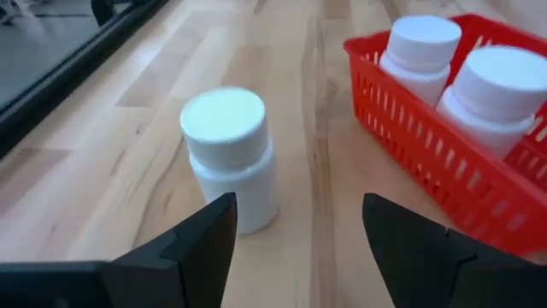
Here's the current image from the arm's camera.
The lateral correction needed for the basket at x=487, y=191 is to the right.
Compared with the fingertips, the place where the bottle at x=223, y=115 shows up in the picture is higher.
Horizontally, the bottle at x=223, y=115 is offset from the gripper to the left.
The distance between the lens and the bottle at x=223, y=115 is 11 centimetres.
